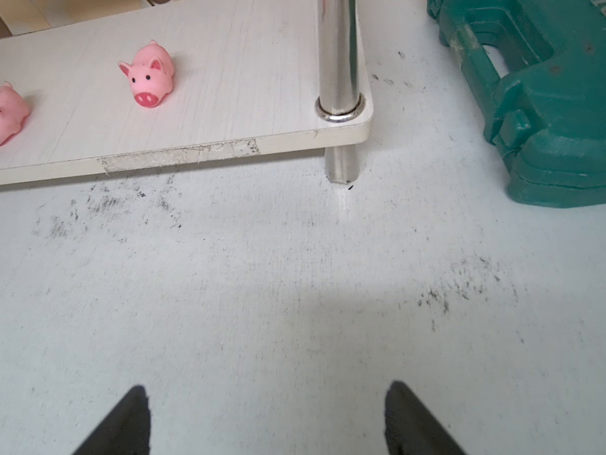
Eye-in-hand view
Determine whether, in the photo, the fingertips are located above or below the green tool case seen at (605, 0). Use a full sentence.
In the photo, the fingertips are below the green tool case seen at (605, 0).
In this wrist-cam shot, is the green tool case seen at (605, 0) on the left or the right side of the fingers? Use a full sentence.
The green tool case seen at (605, 0) lies to the gripper's right.
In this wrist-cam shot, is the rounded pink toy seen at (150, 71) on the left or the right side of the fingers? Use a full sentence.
The rounded pink toy seen at (150, 71) lies to the gripper's left.
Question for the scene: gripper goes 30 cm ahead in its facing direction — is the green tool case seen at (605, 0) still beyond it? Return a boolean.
false
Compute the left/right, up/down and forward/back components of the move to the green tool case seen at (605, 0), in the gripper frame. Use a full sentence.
The TCP reaches the green tool case seen at (605, 0) after a tool-frame translation of 229 mm right, 102 mm up and 203 mm forward.
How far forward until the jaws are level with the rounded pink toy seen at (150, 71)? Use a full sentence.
The fingertips would draw even with the rounded pink toy seen at (150, 71) after a forward move of 216 mm.
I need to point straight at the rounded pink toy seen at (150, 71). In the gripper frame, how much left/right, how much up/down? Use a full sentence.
Aligning the claw with the rounded pink toy seen at (150, 71) in the gripper's own frame takes 85 mm left and 59 mm up.
